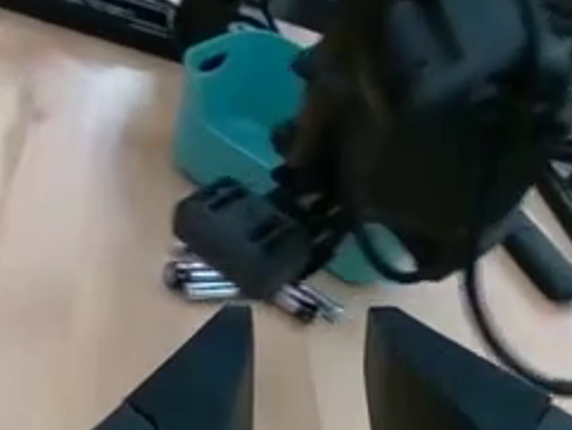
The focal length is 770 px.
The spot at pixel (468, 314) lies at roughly 54.1cm from the camera.
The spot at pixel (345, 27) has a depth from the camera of 30.3cm.
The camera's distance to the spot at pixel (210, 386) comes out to 7.8cm.
